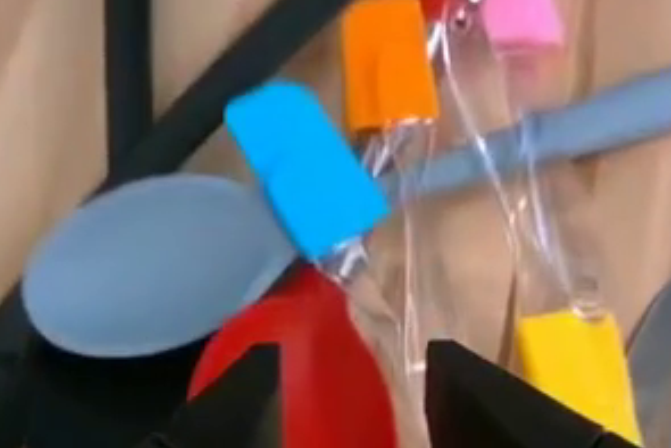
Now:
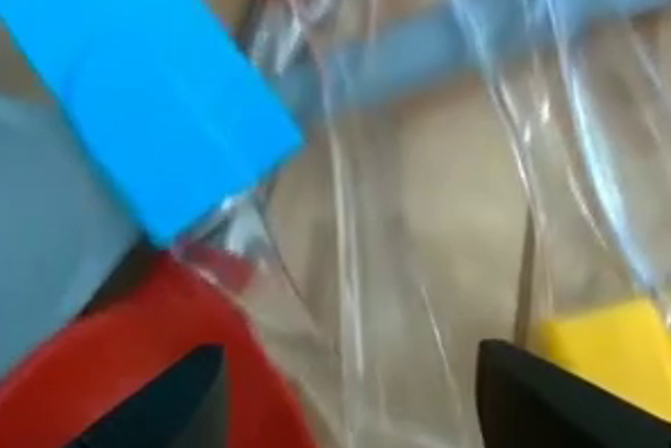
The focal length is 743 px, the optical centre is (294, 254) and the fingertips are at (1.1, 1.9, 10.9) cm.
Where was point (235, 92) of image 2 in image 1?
[353, 184]
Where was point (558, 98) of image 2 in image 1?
[529, 200]
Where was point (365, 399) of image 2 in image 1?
[414, 357]
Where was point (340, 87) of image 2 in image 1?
[410, 186]
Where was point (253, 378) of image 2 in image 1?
[351, 339]
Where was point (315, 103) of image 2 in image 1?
[396, 193]
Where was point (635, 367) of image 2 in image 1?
[565, 344]
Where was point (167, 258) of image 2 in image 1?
[312, 268]
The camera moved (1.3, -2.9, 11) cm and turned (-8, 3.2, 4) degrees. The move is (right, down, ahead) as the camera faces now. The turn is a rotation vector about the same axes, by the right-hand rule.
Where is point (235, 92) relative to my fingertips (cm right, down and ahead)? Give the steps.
In image 1: (353, 184)
Lens distortion: small
Corrected for the turn = (353, 184) rotated by (8, -3.2, -4) degrees = (303, 75)
Parallax in x = 303 - 235 = 68 px
Pixels from centre = 303 - 294 = 9 px
Depth = (focal length * move right - pixels from centre * move ahead) / parallax = (743 * 1.3 - 9 * 11) / 68 = (965.9 - 99) / 68 = 866.9 / 68 = 12.7 cm
Right of the camera = (x - centre x) * depth / focal length = (235 - 294) * 12.7 / 743 = -1.0 cm
Down from the camera = (y - centre y) * depth / focal length = (92 - 254) * 12.7 / 743 = -2.8 cm
From the fingertips = (right, down, depth) - fingertips = (-1.0, -2.8, 12.7) - (1.1, 1.9, 10.9) = (-2.1, -4.7, 1.8) cm
Between the fingers? no
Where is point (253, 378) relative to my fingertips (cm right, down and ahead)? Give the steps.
In image 1: (351, 339)
Lens distortion: small
Corrected for the turn = (351, 339) rotated by (8, -3.2, -4) degrees = (311, 232)
Parallax in y = 232 - 378 = -146 px
Pixels from centre = 232 - 254 = -22 px
Depth = (focal length * move down - pixels from centre * move ahead) / parallax = (743 * (-2.9) - (-22) * 11) / (-146) = (-2154.7 - (-242)) / (-146) = -1912.7 / (-146) = 13.1 cm
Right of the camera = (x - centre x) * depth / focal length = (253 - 294) * 13.1 / 743 = -0.7 cm
Down from the camera = (y - centre y) * depth / focal length = (378 - 254) * 13.1 / 743 = 2.2 cm
From the fingertips = (right, down, depth) - fingertips = (-0.7, 2.2, 13.1) - (1.1, 1.9, 10.9) = (-1.8, 0.3, 2.2) cm
Between the fingers? no
